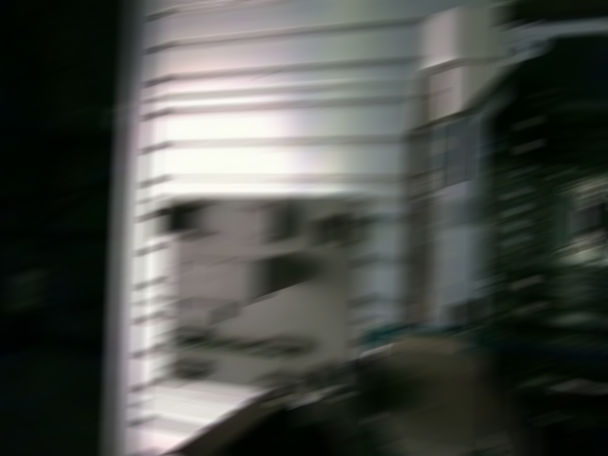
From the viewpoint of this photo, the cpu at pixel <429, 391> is 14 cm away.
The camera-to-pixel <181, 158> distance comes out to 42 cm.
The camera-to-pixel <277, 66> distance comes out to 39 cm.
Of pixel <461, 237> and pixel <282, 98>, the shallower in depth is pixel <461, 237>.
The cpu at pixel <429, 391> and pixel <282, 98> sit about 33 cm from each other.
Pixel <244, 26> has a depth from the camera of 40 cm.
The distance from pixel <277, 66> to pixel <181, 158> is 14 cm.
